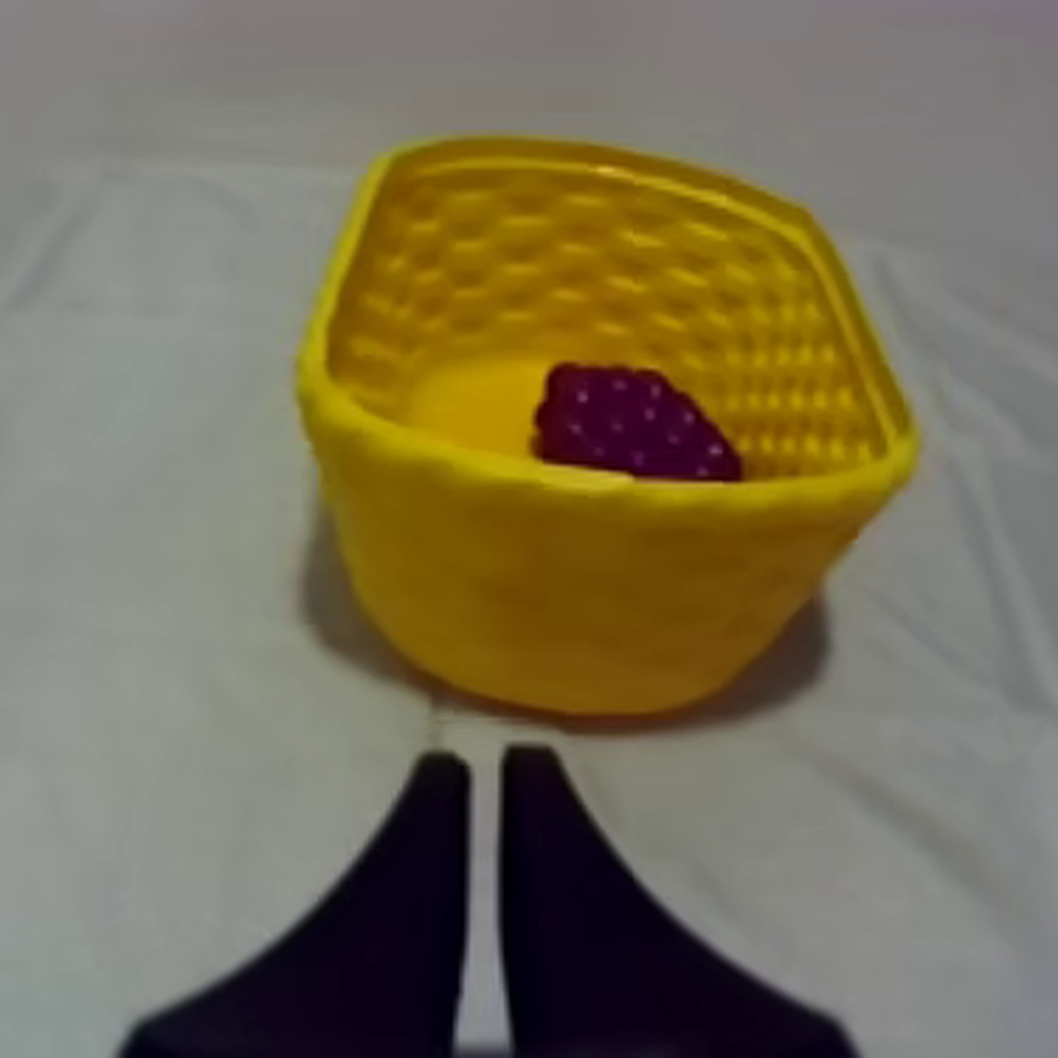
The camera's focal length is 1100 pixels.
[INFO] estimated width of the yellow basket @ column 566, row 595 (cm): 16.1
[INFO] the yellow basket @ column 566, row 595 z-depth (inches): 11.5
